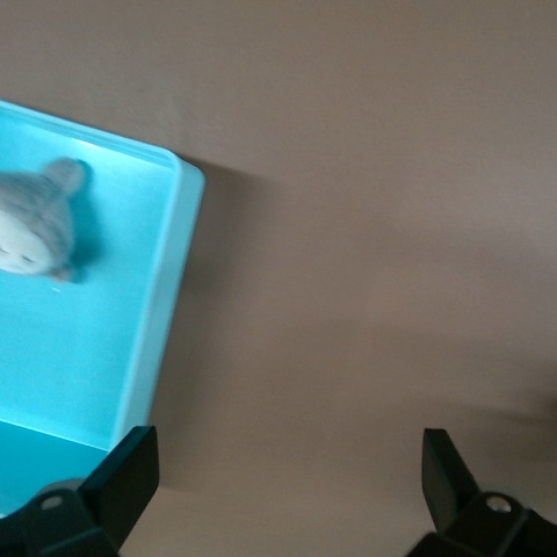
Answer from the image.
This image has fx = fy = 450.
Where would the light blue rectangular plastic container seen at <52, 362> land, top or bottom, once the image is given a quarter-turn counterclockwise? bottom
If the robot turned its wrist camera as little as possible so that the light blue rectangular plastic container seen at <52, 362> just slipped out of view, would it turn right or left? right
